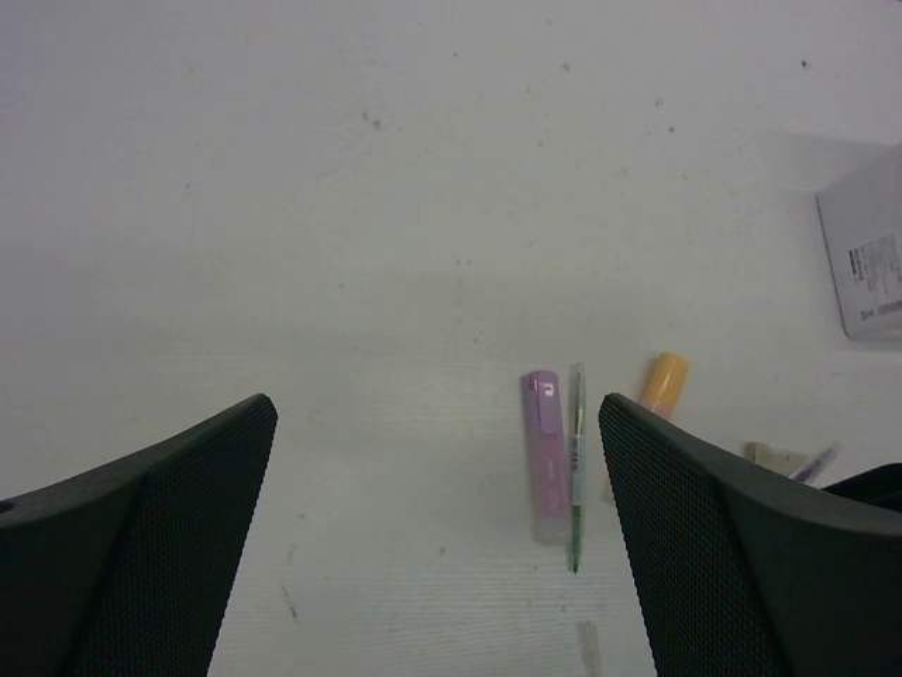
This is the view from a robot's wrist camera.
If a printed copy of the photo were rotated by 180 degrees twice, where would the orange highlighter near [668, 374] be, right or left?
Right

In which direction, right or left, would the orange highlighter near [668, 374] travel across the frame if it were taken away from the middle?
Right

